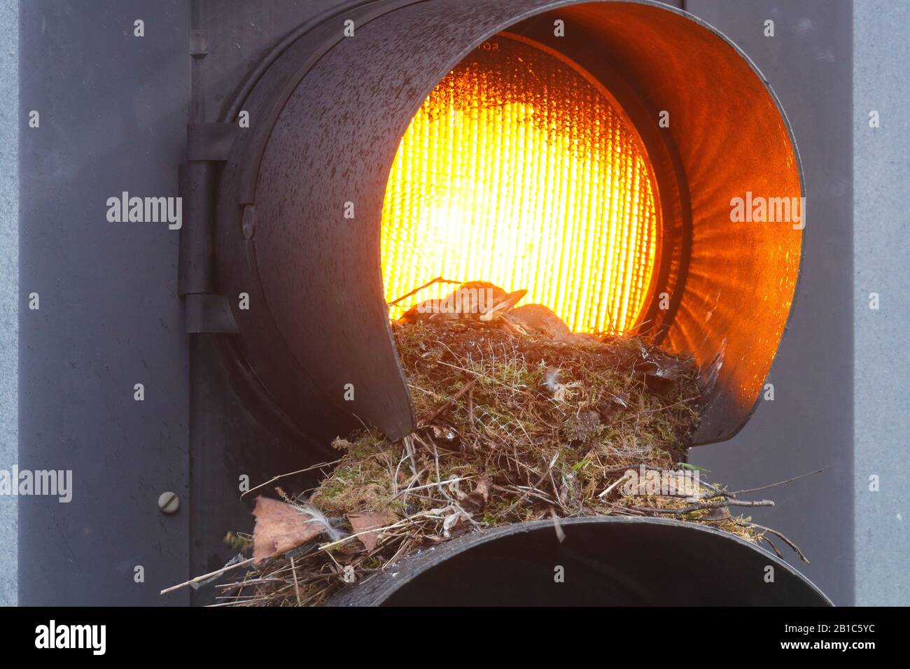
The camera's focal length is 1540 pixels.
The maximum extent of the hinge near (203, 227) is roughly 12.2 centimeters.
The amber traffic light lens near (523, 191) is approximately 18.1 centimeters in width.
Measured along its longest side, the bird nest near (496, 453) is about 28.6 centimeters.
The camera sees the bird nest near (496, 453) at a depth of 82.0 centimeters.
